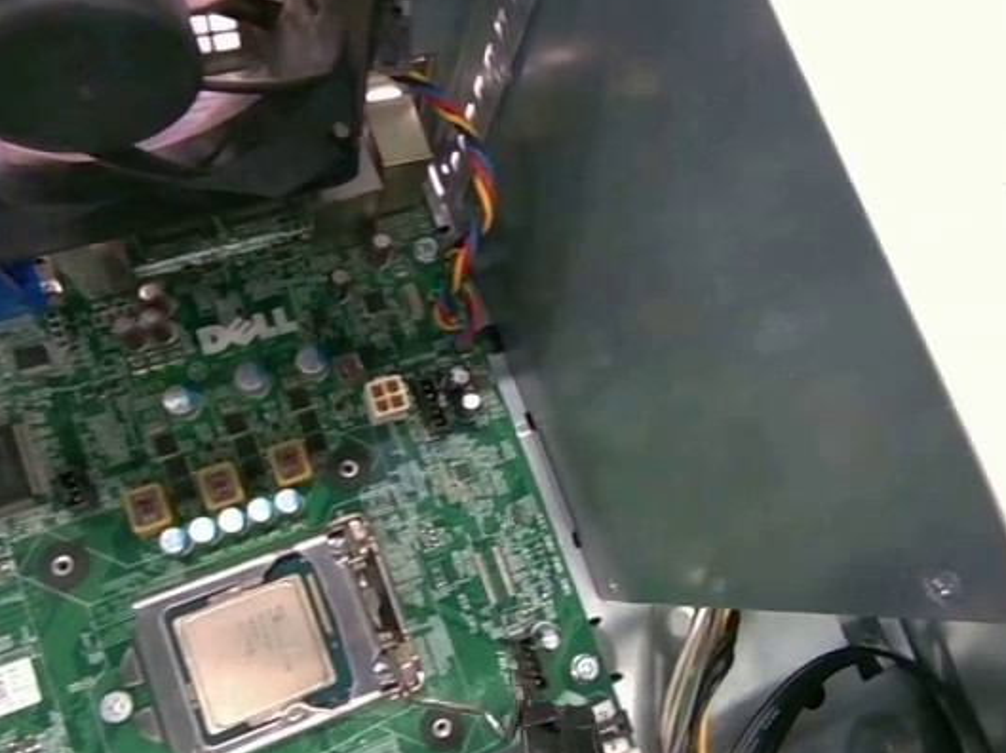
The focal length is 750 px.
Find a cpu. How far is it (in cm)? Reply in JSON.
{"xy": [255, 651], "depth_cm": 18.9}
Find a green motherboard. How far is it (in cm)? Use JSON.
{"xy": [78, 445], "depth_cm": 19.4}
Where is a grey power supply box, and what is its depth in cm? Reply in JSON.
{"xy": [761, 276], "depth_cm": 11.5}
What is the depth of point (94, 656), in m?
0.186
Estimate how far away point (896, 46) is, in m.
0.099
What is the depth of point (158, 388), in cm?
20.2
